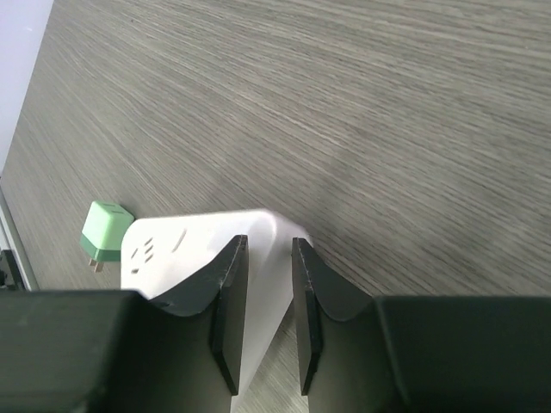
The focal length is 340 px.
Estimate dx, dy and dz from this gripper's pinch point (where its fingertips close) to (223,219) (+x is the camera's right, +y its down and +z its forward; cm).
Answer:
(-2.4, -1.1, 1.9)

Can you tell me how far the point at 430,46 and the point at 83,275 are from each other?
14.53 inches

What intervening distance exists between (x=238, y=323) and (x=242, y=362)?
0.04 m

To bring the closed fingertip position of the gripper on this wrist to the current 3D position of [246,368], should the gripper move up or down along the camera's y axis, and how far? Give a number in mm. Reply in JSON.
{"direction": "down", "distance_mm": 55}

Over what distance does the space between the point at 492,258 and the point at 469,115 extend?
0.06 metres

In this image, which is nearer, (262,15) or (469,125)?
(469,125)

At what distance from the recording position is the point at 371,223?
0.556 ft

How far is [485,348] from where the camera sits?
0.03 metres

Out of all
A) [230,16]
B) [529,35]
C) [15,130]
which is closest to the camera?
[529,35]

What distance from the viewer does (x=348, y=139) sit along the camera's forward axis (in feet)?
0.60

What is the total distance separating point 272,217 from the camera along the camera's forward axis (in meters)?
0.15

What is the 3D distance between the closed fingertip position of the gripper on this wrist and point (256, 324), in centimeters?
3.5

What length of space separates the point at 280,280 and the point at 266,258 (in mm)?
14

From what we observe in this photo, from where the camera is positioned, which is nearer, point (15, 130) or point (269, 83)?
point (269, 83)

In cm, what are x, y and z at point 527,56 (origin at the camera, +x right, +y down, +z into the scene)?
(10.2, -6.1, 13.6)

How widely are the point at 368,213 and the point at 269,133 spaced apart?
8.4cm

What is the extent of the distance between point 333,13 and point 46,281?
438mm

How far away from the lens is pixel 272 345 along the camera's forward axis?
0.20m

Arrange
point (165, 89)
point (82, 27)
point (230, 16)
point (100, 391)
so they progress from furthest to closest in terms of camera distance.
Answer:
point (82, 27)
point (165, 89)
point (230, 16)
point (100, 391)

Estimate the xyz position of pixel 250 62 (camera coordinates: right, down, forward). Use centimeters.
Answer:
(-1.9, -10.0, 23.4)

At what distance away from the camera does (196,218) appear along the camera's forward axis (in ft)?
0.61

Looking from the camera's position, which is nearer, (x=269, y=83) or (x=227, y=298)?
(x=227, y=298)

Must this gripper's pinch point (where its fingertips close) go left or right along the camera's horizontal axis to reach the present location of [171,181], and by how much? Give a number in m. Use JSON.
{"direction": "left", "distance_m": 0.083}

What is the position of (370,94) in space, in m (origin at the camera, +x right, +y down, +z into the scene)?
(0.049, -0.059, 0.177)

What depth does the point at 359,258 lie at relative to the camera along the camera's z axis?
17.1cm

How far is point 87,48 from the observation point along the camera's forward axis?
0.41m

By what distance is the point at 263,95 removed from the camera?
0.22m
